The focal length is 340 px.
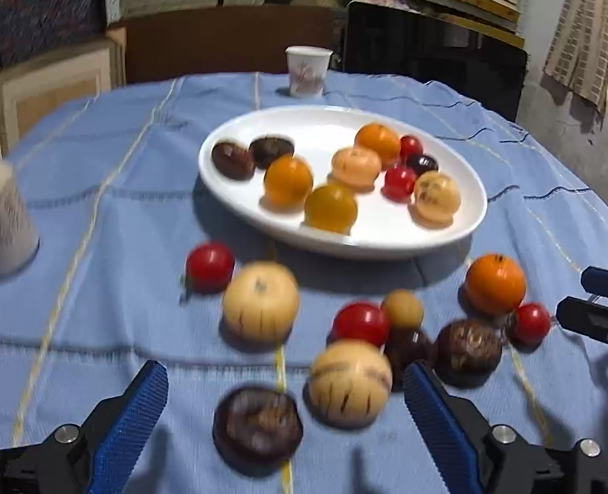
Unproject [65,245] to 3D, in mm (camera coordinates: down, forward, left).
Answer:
(-5, 227, 193)

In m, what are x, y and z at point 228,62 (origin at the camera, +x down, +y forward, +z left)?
(-0.728, 1.162, 0.280)

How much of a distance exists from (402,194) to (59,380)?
0.289 metres

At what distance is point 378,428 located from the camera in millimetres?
150

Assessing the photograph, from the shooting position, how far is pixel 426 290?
226 mm

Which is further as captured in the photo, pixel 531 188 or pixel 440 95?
pixel 440 95

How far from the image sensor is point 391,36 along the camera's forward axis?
1144 millimetres

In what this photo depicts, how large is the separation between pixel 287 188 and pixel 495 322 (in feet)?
0.587

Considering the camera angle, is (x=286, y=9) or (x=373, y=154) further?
(x=286, y=9)

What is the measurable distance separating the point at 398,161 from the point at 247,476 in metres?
0.308

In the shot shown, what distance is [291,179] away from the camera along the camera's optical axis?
0.800 ft

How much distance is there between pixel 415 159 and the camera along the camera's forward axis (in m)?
0.311

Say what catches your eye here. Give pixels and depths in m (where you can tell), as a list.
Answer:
- pale striped melon (349,382): 0.139 m
- paper cup (308,71): 0.484 m
- white plate (466,222)
- dark passion fruit (258,426): 0.128 m

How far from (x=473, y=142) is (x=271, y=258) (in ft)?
1.290

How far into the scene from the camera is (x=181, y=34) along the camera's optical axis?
1055 mm

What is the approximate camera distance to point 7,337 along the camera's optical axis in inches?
6.13

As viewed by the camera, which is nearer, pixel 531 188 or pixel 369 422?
pixel 369 422

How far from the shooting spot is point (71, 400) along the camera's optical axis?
13.7 cm
